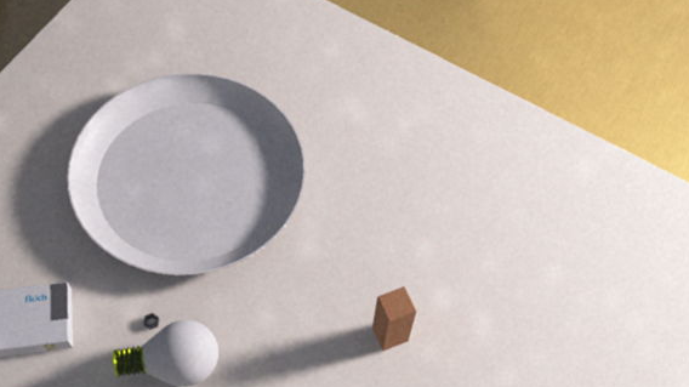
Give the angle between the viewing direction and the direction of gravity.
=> 30°
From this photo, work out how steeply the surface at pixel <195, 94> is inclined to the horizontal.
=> 34°
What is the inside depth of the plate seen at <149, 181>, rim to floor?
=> 21 millimeters
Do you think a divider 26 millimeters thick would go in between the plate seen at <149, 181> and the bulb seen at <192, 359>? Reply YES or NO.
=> YES
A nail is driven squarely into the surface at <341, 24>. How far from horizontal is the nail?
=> 90°
